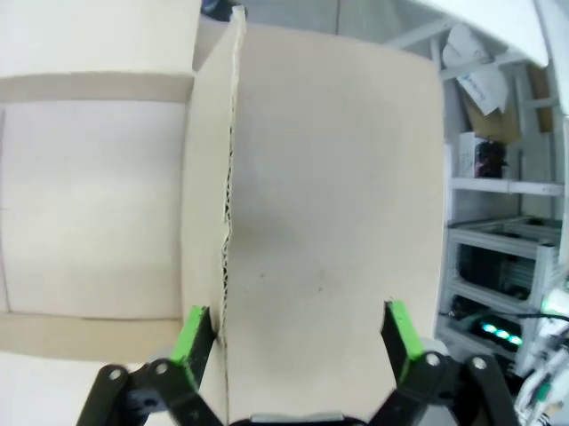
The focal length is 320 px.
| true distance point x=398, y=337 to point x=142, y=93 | 29.7 centimetres |
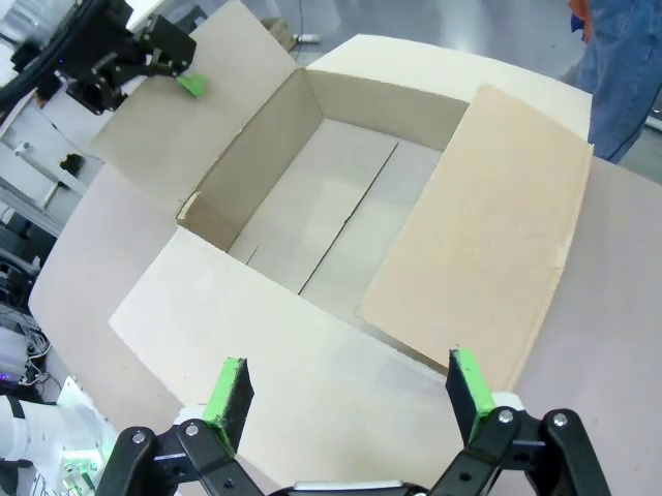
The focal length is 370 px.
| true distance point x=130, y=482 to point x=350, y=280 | 33.9 centimetres |
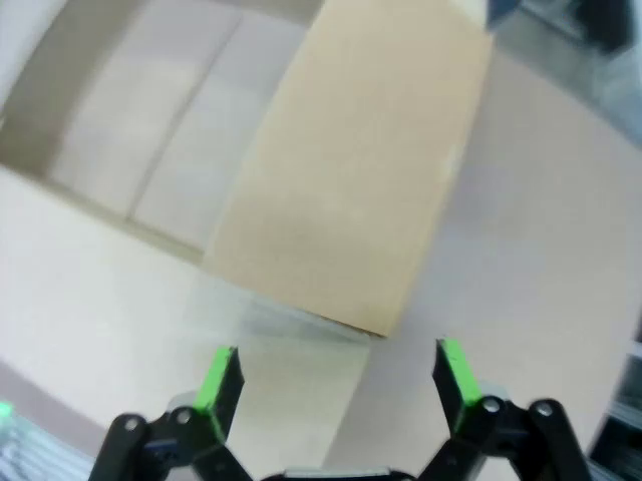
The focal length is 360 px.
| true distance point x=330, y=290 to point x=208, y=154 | 19.2 centimetres |
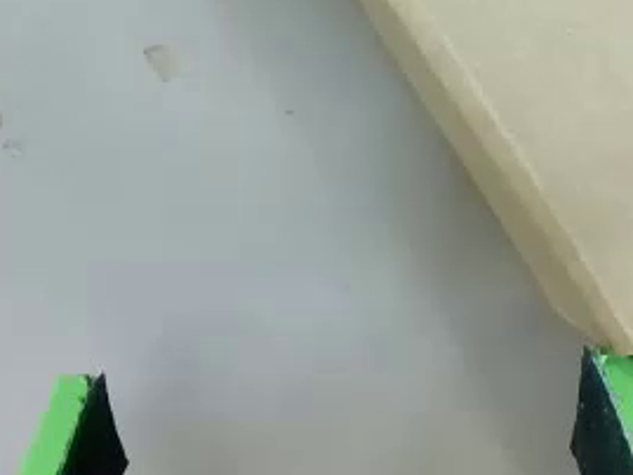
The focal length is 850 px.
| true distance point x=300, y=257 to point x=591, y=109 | 12.8 centimetres |
